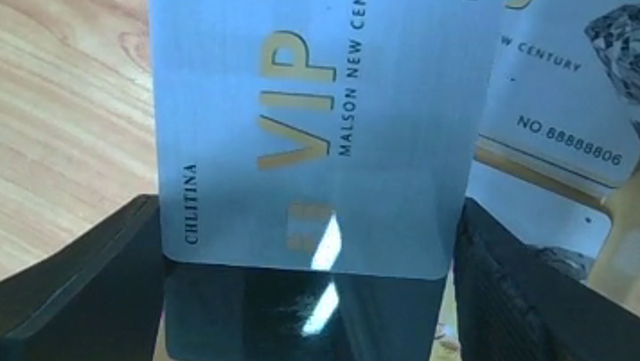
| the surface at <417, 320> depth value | 15.2 cm |
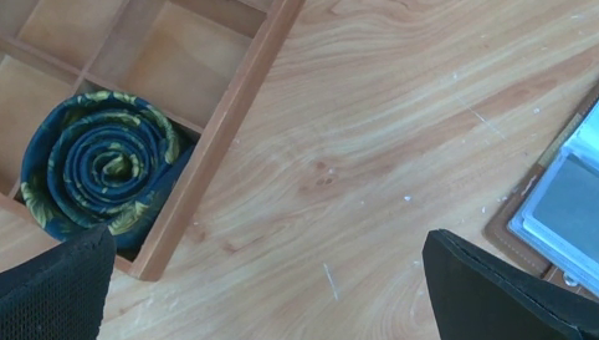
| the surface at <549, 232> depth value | 32.1 cm |
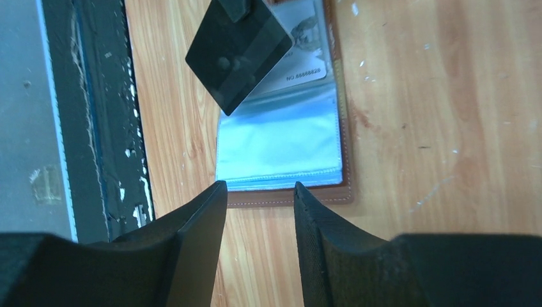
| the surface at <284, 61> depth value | 19.8 cm |
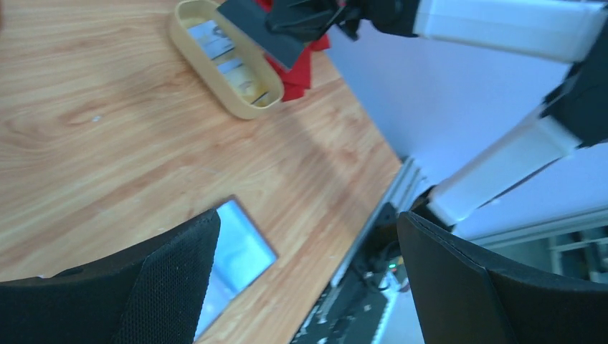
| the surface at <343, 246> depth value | 52.3 cm |
